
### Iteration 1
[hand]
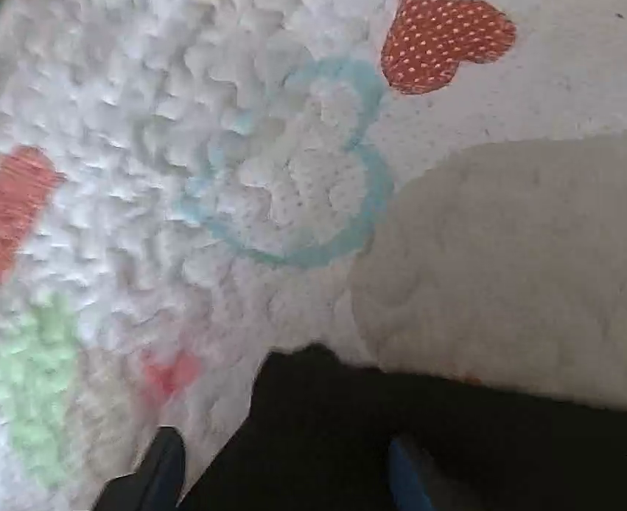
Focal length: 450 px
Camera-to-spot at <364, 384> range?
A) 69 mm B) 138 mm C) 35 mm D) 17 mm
B) 138 mm
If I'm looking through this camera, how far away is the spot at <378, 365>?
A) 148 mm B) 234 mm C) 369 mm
A) 148 mm
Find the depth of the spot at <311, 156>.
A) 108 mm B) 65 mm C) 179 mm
C) 179 mm

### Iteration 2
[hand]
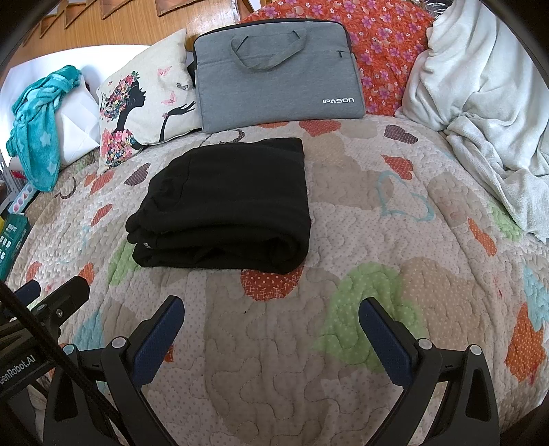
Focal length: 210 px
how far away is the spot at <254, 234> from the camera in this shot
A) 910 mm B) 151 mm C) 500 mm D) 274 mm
B) 151 mm
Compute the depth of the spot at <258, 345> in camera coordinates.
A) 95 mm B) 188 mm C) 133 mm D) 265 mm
C) 133 mm
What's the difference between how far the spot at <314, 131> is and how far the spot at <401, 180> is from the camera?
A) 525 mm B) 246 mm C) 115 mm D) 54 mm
C) 115 mm
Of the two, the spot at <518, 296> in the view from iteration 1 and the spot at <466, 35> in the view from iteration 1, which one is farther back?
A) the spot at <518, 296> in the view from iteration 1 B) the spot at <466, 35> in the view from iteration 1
B) the spot at <466, 35> in the view from iteration 1
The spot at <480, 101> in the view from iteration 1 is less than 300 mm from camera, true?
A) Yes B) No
A) Yes
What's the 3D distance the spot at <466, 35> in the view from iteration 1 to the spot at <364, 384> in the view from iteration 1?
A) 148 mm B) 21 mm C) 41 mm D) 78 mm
A) 148 mm
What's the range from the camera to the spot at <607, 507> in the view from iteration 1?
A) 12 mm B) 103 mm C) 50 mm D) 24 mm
B) 103 mm
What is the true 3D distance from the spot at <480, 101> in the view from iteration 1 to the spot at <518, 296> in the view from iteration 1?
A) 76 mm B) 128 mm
A) 76 mm
